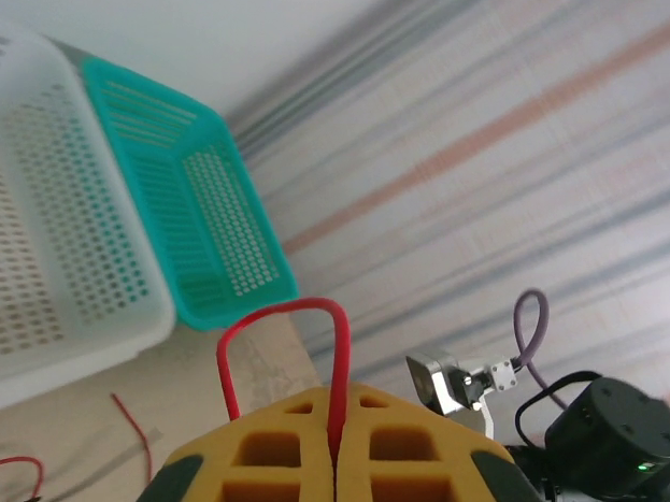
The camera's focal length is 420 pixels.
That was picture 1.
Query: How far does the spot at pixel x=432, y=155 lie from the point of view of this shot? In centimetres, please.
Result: 77.9 centimeters
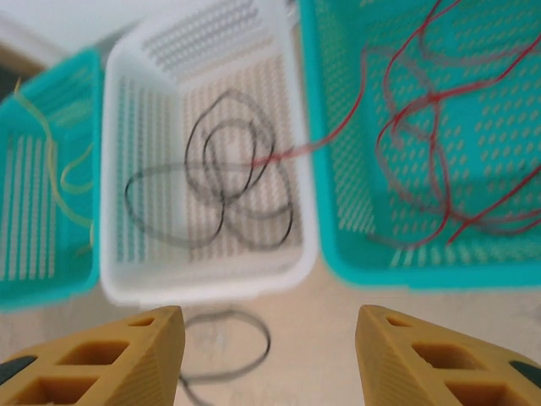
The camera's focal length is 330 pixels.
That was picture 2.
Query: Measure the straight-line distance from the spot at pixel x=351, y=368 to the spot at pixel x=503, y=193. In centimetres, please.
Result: 22.8 centimeters
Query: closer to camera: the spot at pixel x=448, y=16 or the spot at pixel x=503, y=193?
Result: The spot at pixel x=503, y=193
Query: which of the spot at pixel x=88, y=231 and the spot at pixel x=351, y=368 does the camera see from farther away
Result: The spot at pixel x=88, y=231
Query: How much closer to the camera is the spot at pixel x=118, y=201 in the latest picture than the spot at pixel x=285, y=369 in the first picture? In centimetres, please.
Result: 30.8 centimeters
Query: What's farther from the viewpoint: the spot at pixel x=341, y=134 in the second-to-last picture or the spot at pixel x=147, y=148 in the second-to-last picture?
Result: The spot at pixel x=341, y=134 in the second-to-last picture
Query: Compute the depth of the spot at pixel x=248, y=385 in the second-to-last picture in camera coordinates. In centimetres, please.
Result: 62.1 centimeters
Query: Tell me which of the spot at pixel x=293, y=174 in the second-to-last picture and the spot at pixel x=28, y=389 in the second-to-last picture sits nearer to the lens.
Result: The spot at pixel x=28, y=389 in the second-to-last picture
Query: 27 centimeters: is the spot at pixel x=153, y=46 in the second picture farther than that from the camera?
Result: Yep
